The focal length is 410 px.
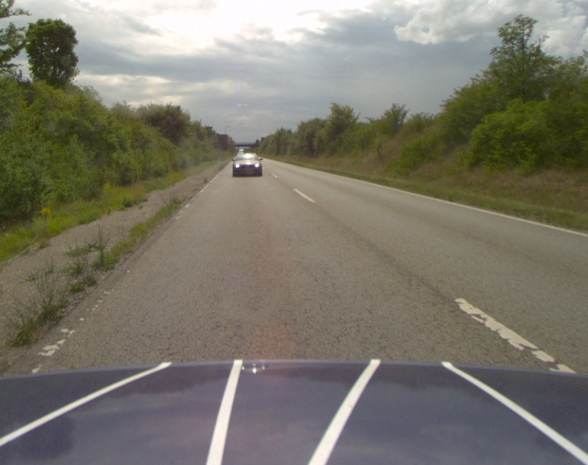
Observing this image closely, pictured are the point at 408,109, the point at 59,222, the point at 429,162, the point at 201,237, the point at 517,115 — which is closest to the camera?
the point at 201,237

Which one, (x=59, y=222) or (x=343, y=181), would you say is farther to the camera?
(x=343, y=181)

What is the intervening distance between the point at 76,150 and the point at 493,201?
13.7m

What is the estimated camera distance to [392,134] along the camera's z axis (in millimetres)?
35625

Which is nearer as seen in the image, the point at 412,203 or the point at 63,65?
the point at 412,203

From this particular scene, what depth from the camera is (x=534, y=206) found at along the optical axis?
13416 mm

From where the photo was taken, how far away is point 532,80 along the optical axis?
64.1 ft

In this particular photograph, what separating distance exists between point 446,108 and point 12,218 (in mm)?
23691

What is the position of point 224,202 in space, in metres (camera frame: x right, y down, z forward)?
(-2.31, -0.98, 13.03)

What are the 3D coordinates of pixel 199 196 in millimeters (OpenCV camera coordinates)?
(-3617, -1349, 14817)

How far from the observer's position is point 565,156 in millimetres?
14753

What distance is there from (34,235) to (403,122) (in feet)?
114

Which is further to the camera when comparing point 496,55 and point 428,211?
point 496,55

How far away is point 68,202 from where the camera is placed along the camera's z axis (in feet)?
38.2

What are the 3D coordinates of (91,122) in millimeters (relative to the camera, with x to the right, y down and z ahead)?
(-9172, -4824, 16636)

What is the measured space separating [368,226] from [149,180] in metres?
16.0

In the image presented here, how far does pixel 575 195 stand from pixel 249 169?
17.7 meters

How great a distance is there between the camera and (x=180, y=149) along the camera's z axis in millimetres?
38641

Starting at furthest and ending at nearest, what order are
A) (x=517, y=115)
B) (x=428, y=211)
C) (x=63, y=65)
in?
(x=63, y=65)
(x=517, y=115)
(x=428, y=211)

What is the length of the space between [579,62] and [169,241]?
66.2 feet

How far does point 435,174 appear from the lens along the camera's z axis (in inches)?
817

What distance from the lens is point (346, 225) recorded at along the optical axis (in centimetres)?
909

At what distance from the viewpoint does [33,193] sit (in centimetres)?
978
